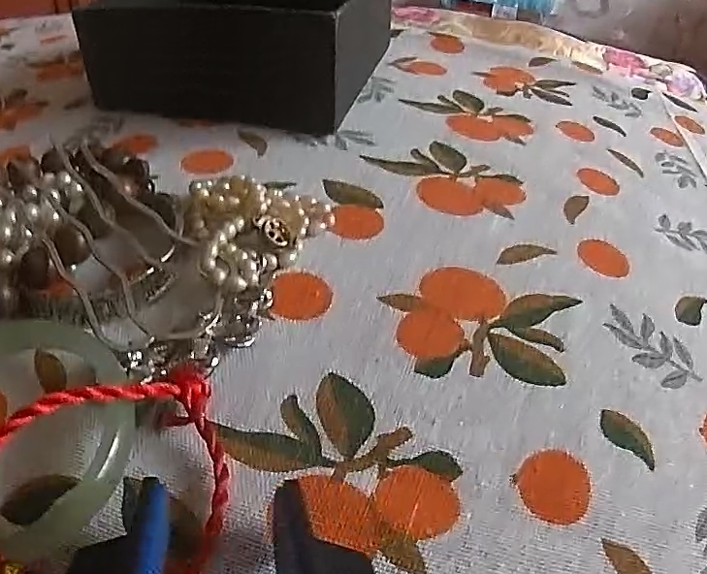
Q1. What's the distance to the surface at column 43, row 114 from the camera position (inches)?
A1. around 10.9 inches

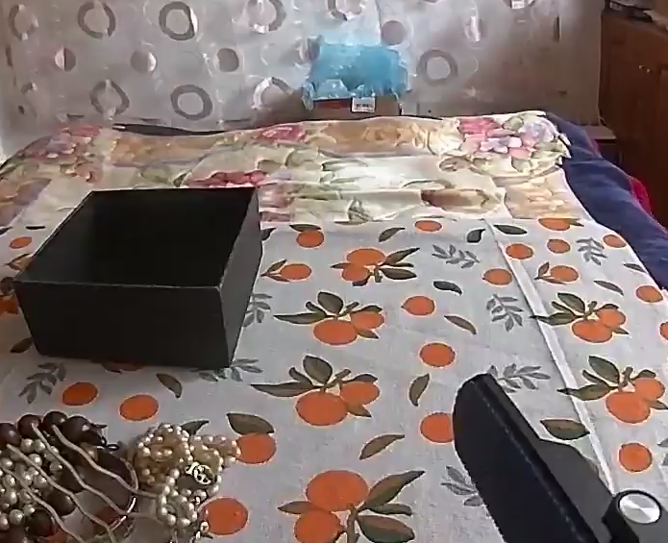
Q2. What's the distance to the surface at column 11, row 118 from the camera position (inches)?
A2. around 84.6 inches

